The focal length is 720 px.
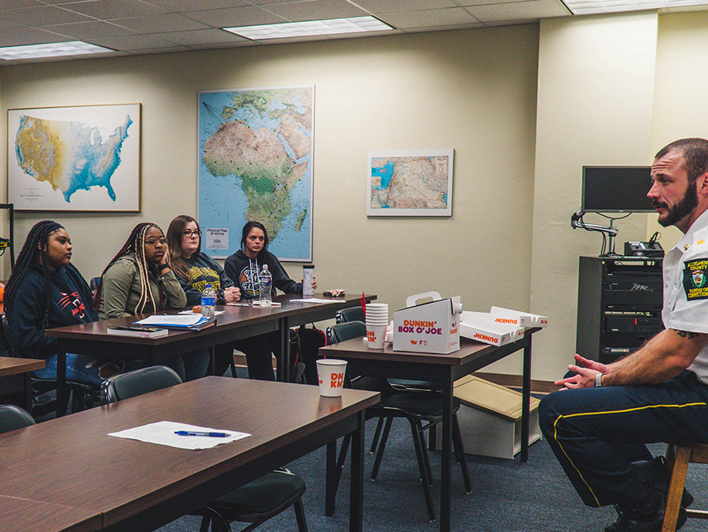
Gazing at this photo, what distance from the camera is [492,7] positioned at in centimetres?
524

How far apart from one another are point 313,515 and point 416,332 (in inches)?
37.2

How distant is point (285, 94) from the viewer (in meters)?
6.46

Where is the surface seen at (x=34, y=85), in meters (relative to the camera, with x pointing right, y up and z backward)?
(-3.31, 1.87, -7.46)

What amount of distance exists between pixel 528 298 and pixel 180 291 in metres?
2.86

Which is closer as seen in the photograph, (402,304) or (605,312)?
(605,312)

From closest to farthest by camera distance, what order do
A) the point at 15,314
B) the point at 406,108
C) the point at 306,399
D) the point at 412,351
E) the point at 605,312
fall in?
the point at 306,399, the point at 412,351, the point at 15,314, the point at 605,312, the point at 406,108

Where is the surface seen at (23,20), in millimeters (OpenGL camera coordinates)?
(-2673, 1983, -5831)

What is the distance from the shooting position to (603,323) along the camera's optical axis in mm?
4838

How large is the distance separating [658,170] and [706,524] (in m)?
1.65

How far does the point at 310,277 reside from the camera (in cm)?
528

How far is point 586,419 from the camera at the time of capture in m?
2.38

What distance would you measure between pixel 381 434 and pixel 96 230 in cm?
438

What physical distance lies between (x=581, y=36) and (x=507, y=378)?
276cm

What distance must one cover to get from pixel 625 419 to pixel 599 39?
3.81m

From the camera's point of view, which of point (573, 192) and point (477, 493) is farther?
point (573, 192)

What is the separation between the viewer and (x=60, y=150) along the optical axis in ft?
23.9

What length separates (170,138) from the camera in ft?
22.7

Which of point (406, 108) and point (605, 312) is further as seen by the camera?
point (406, 108)

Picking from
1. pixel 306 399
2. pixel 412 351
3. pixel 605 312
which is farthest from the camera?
pixel 605 312

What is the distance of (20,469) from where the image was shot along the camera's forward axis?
4.94 ft

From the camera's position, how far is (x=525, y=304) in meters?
5.84

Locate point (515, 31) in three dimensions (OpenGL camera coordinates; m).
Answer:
(1.29, 1.87, -5.71)
